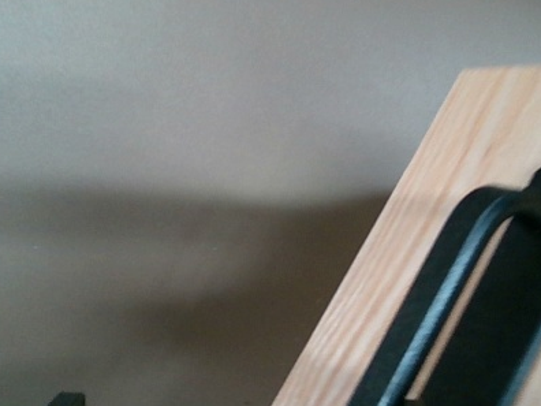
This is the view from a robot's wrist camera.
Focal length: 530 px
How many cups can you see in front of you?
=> There are no cups in view.
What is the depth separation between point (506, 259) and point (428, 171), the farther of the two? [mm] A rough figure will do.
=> ~58 mm.
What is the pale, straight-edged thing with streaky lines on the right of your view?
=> It is a piece of wood, like a board.
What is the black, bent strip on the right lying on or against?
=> The pale wooden board
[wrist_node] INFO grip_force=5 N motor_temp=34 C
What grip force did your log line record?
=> 5 N
